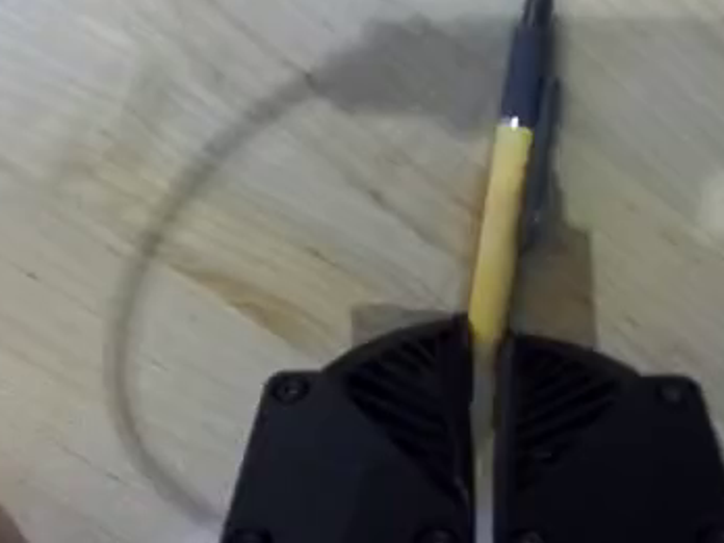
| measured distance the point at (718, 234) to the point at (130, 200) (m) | 0.155 |
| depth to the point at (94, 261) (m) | 0.213 |
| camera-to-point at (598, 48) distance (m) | 0.187 |
